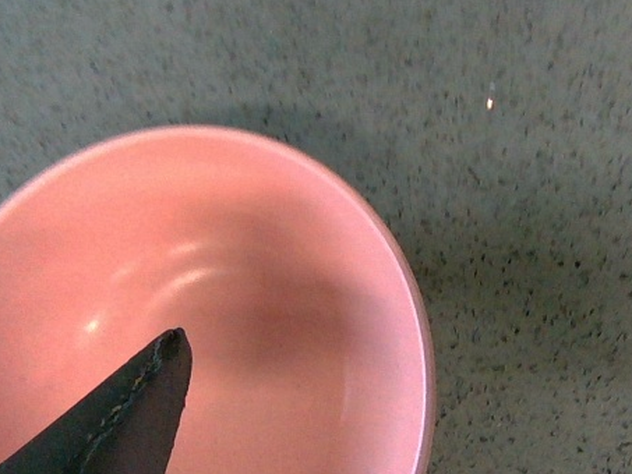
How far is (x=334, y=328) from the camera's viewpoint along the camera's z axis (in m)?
0.187

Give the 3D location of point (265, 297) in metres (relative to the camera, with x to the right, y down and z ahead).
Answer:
(-0.018, 0.021, 0.201)

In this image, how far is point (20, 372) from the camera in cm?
17.8

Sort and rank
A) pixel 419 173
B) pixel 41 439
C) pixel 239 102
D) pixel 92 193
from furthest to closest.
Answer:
pixel 239 102, pixel 419 173, pixel 92 193, pixel 41 439

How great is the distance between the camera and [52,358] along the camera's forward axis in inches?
7.48

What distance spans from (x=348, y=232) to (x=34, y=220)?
0.090 meters

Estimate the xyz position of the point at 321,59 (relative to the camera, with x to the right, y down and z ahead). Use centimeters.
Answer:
(0.2, -7.4, 23.0)

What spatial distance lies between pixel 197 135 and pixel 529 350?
129mm

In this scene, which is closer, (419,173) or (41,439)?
(41,439)

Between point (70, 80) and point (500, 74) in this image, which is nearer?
point (500, 74)

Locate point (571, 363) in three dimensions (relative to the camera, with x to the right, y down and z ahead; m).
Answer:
(0.086, 0.043, 0.183)

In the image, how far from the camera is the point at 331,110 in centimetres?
22.3

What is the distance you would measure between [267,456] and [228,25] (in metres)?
0.176

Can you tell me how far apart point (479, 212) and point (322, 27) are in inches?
4.10

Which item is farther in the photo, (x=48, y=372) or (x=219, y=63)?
(x=219, y=63)

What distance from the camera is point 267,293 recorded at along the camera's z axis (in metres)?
0.201

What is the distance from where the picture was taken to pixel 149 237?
19.5cm

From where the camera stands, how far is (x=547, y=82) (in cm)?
20.8

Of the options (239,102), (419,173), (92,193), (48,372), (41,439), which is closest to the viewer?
(41,439)

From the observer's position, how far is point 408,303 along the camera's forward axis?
13.3 cm

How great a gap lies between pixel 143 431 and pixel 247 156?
8.4 cm

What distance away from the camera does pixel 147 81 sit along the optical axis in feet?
0.799
